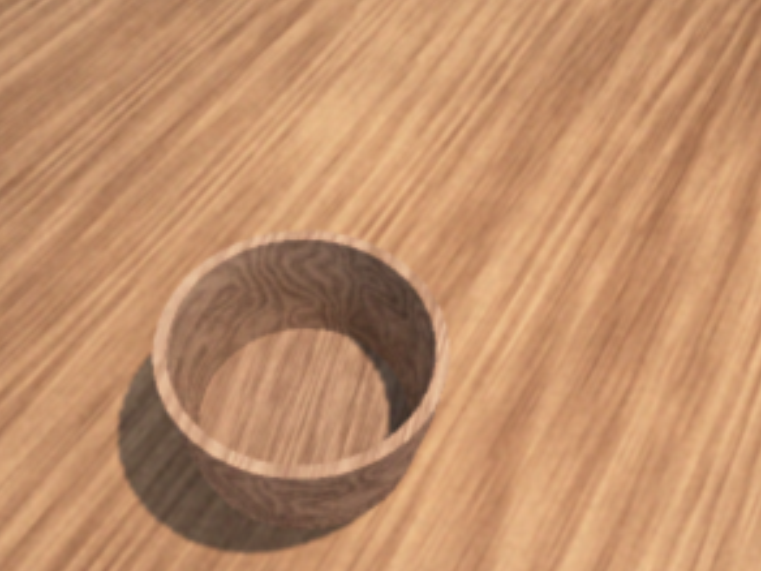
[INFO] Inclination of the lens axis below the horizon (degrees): 52
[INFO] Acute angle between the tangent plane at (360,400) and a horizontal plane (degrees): 0
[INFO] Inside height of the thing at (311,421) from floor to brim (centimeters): 5.2
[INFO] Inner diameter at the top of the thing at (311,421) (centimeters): 9.4
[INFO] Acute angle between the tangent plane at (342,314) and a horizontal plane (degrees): 83
